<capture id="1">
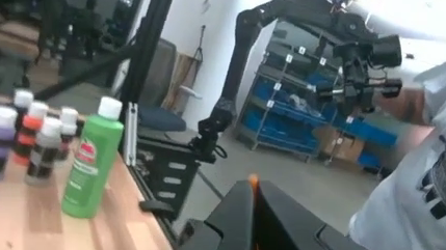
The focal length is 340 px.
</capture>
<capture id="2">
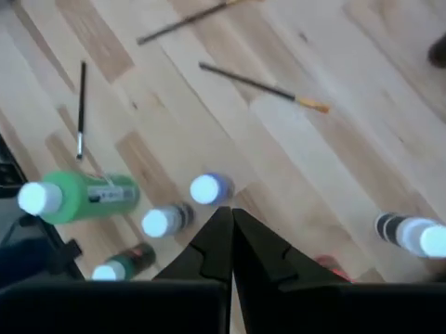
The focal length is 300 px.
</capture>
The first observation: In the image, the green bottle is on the left.
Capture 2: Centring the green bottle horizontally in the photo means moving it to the right.
